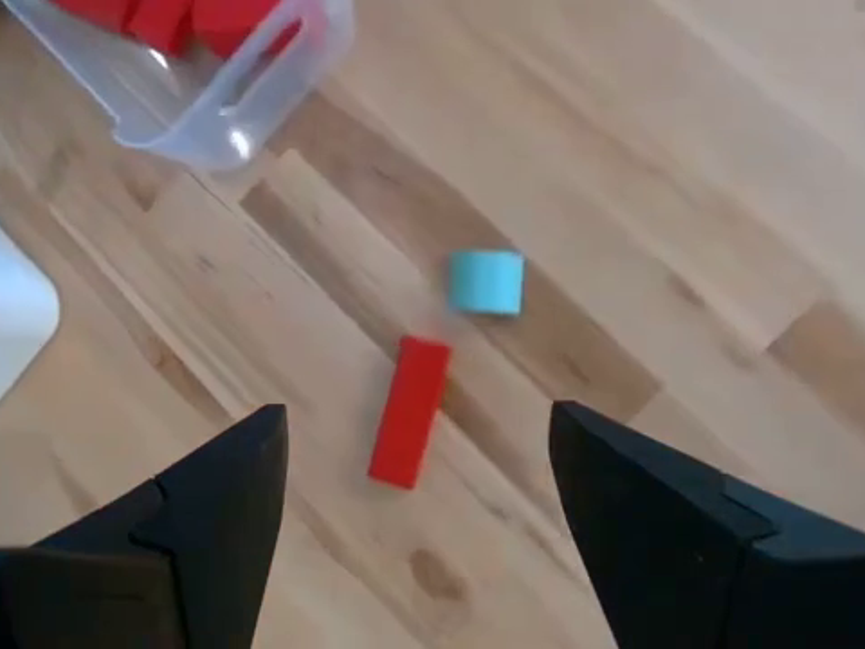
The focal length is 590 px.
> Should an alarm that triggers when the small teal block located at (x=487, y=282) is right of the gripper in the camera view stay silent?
no
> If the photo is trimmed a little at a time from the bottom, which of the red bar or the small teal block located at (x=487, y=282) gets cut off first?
the red bar
